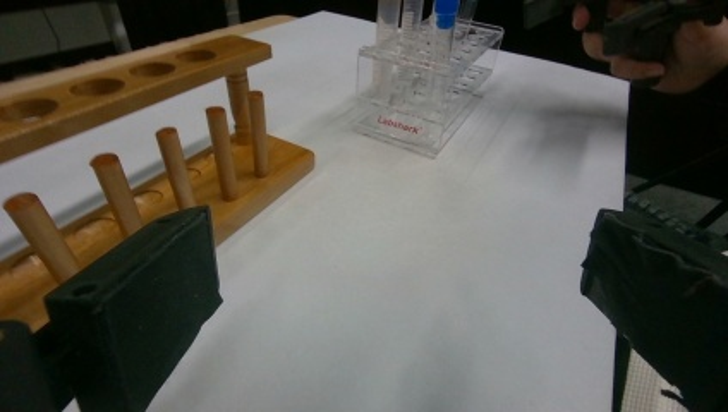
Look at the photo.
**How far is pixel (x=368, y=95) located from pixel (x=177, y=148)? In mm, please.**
About 184 mm

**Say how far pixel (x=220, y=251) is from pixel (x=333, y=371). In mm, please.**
About 98 mm

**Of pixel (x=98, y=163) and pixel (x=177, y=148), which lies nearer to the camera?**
Pixel (x=98, y=163)

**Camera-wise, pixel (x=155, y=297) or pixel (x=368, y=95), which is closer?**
Pixel (x=155, y=297)

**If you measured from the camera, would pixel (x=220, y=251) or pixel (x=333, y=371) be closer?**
Pixel (x=333, y=371)

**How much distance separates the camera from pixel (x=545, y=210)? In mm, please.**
About 266 mm

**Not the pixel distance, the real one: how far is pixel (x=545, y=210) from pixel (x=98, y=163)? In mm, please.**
About 265 mm

